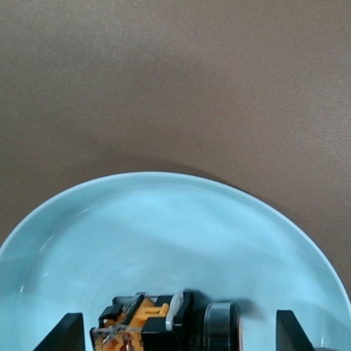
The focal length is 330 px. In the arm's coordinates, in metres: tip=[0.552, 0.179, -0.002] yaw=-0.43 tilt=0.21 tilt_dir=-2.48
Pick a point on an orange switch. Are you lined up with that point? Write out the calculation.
Orange switch: pixel (170, 338)
Going straight down, the gripper lands at: (182, 317)
Error right in the picture ≈ -0.002 m
Error up in the picture ≈ 0.006 m (measured parallel to the ground, though from here the point appears below the landing spot)
Picture right, in the arm's axes = (cos(yaw), sin(yaw)) = (cos(-0.43), sin(-0.43)) = (0.909, -0.417)
Picture up, in the arm's axes = (-sin(yaw), cos(yaw)) = (0.417, 0.909)
Move = error right · picture right + error up · picture up = -0.002 · (0.909, -0.417) + 0.006 · (0.417, 0.909) = (0.001, 0.006) m
Target = tip + move = (0.552, 0.179) + (0.001, 0.006) = (0.553, 0.185) m
Distance to move = √(0.001² + 0.006²) = 0.006 m
Lined up (within 0.02 m)? 0.006 < 0.02, so yes
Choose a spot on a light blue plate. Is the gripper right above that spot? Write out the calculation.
Light blue plate: pixel (184, 233)
Going straight down, the gripper lands at: (182, 317)
Error right in the picture ≈ 0.002 m
Error up in the picture ≈ 0.044 m
Picture right, in the arm's axes = (cos(yaw), sin(yaw)) = (cos(-0.43), sin(-0.43)) = (0.909, -0.417)
Picture up, in the arm's axes = (-sin(yaw), cos(yaw)) = (0.417, 0.909)
Move = error right · picture right + error up · picture up = 0.002 · (0.909, -0.417) + 0.044 · (0.417, 0.909) = (0.020, 0.039) m
Target = tip + move = (0.552, 0.179) + (0.020, 0.039) = (0.572, 0.218) m
Distance to move = √(0.020² + 0.039²) = 0.044 m
Lined up (within 0.02 m)? 0.044 ≥ 0.02, so no
